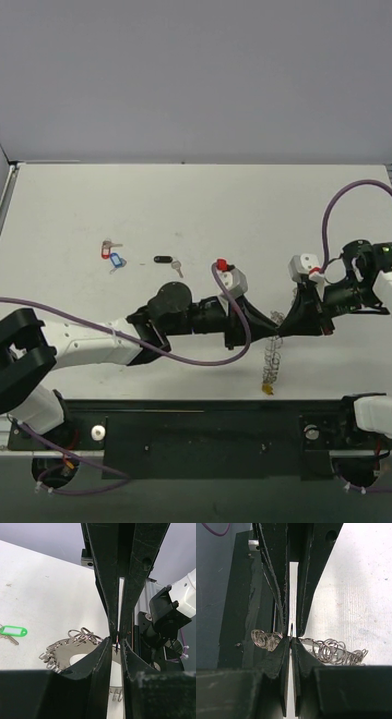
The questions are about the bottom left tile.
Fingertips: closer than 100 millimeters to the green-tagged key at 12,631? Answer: no
